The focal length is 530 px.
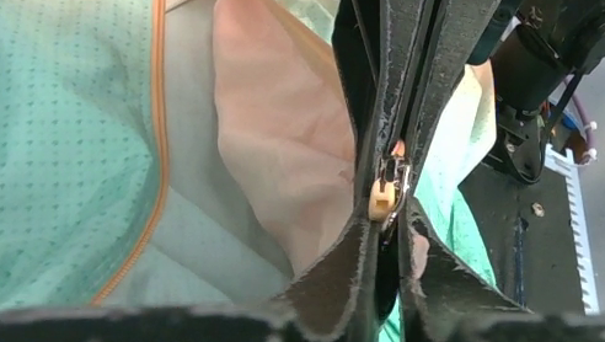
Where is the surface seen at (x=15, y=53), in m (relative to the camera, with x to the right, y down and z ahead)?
(-0.133, -0.056, 0.274)

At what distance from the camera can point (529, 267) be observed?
0.340 metres

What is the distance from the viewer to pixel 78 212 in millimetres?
253

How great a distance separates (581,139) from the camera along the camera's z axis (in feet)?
1.550

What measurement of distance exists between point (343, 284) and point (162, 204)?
19.4 centimetres

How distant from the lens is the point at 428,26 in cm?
14.1

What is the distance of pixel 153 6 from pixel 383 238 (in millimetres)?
290

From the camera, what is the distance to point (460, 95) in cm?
37.1

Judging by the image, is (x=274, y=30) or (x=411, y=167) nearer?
(x=411, y=167)

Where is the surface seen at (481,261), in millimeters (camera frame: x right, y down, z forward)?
(110, 56, 316)

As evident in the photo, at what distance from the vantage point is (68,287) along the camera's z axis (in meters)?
0.210

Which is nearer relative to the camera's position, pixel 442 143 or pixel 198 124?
pixel 198 124

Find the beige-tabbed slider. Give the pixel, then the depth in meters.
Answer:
[385, 192], 0.127 meters

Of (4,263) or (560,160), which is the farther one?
(560,160)

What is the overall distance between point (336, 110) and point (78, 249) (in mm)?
158

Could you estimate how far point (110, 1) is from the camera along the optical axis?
0.344 metres

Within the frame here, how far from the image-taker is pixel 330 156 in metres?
0.287

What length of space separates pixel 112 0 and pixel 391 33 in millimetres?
258
